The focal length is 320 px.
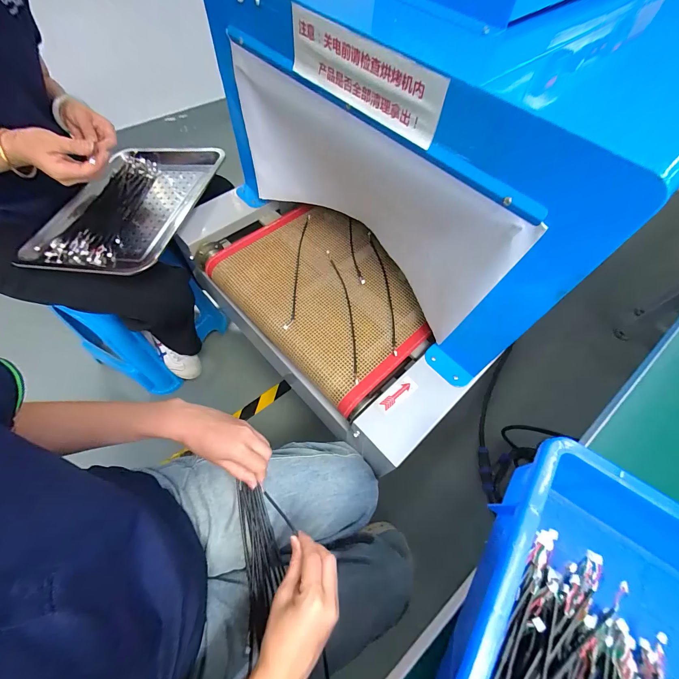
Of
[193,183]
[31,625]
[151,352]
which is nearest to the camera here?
[31,625]

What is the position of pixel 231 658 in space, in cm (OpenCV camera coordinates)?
(-13.1, 38.6, 38.4)

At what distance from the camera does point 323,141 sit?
470mm

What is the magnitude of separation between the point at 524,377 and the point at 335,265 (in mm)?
851

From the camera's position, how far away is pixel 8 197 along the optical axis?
22.41 inches

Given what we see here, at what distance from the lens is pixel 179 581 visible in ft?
1.187

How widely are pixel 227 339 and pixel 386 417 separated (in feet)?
2.811

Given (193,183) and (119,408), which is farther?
(193,183)

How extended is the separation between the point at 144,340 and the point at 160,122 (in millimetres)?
1797

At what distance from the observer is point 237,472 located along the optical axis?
14.78 inches

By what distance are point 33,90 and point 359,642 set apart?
1074 mm

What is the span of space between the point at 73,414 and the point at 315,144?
48.3cm

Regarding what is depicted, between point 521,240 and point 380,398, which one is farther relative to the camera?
point 380,398

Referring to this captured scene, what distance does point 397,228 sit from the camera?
0.491 m

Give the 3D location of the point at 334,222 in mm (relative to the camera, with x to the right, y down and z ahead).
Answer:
(-11, -247, 671)

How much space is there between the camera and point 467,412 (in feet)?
3.571

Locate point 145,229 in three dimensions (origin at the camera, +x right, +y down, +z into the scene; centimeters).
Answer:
(-38.0, -21.6, 62.3)

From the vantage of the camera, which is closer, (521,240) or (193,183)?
(521,240)

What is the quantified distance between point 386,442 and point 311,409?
2.155 feet

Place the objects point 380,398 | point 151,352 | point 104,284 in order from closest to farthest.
point 380,398 < point 104,284 < point 151,352

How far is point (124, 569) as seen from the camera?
11.03 inches

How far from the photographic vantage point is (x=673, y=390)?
3.598 ft

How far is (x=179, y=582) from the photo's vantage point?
0.361 m
